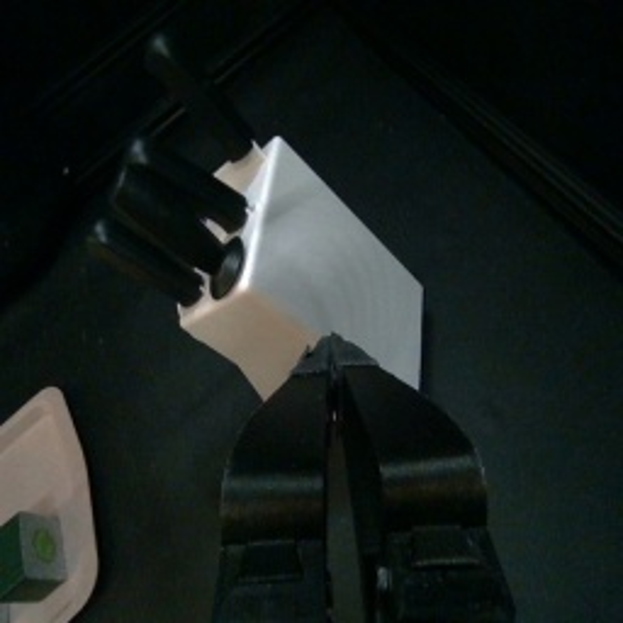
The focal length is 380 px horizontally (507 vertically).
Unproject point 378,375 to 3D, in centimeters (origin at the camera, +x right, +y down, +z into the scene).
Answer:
(1.9, 1.3, 10.7)

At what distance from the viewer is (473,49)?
313 mm

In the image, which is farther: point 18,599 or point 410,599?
point 18,599

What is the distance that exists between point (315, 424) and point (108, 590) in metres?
0.254

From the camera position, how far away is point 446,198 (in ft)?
1.009

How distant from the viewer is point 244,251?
0.530ft

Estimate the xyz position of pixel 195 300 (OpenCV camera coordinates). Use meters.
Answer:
(-0.053, -0.004, 0.176)

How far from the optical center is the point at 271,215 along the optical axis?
0.556ft

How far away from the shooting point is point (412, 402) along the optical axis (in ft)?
0.301

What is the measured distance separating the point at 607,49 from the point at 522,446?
18.0 centimetres

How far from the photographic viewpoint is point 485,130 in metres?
0.312

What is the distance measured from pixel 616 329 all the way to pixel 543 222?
7.3cm

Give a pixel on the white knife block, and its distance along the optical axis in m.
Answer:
[305, 247], 0.181 m

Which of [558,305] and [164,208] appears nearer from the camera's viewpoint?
[164,208]

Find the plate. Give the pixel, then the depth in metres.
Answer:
(45, 475), 0.310 metres

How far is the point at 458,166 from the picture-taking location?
0.317 meters

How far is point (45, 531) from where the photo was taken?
273mm

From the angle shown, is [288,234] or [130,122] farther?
[130,122]

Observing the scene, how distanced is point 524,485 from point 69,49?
2.070ft
